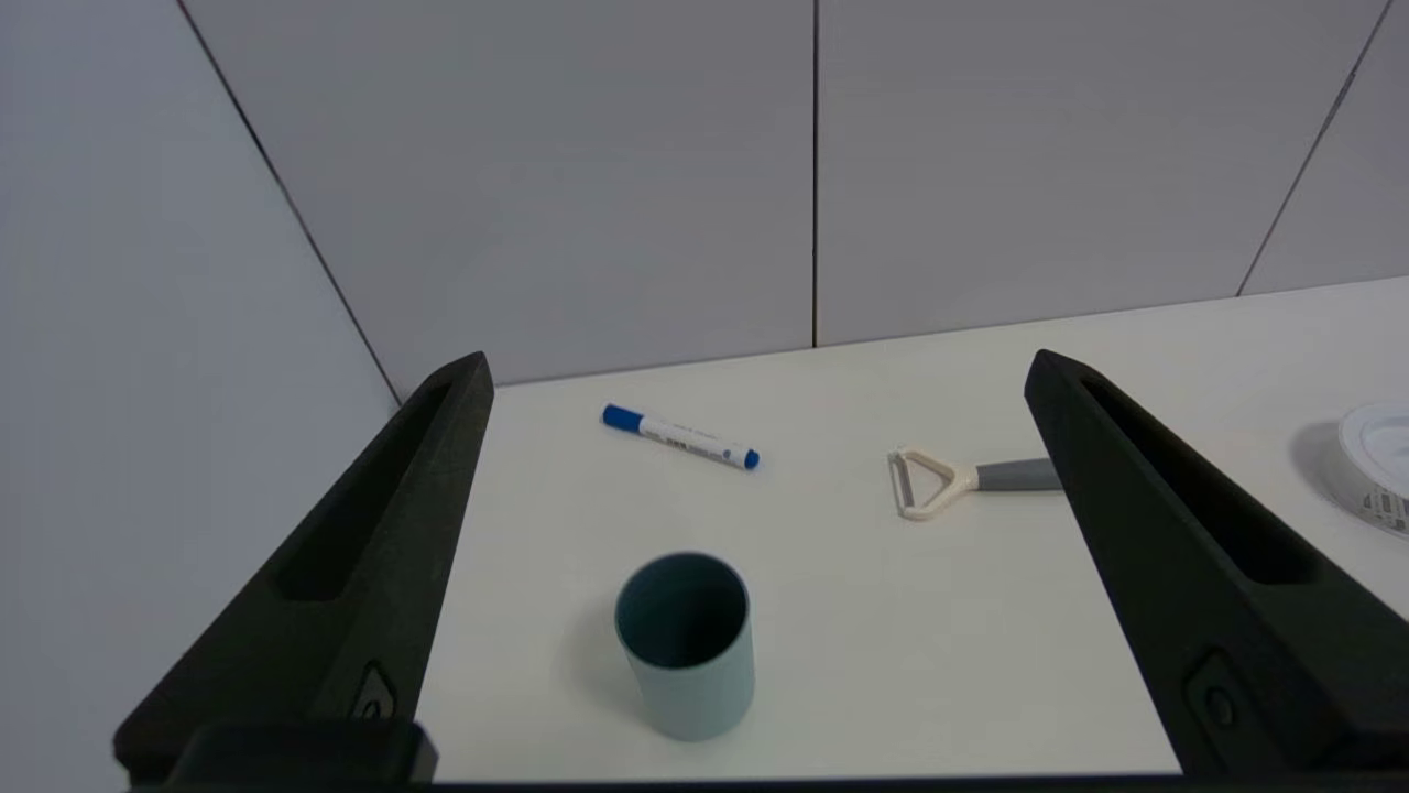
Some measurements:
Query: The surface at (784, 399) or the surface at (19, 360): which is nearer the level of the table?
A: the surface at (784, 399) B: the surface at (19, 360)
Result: A
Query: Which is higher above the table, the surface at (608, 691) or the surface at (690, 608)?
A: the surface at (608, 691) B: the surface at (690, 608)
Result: B
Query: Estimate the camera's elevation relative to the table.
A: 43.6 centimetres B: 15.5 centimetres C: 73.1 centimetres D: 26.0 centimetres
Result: A
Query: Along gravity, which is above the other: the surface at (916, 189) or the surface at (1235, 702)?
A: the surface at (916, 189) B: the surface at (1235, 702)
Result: B
